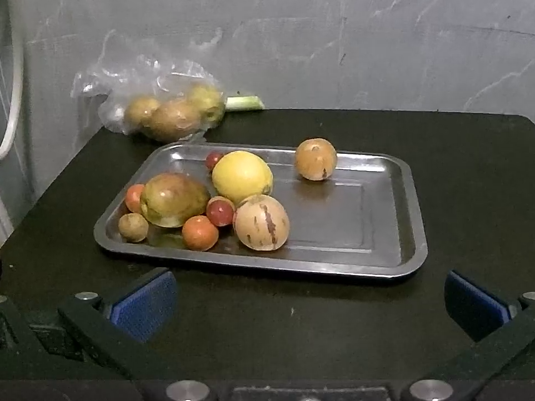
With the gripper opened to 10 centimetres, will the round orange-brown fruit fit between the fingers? yes
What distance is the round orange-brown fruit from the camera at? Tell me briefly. Approximately 44.5 centimetres.
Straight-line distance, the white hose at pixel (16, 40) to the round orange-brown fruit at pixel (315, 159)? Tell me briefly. Just about 51.2 centimetres.
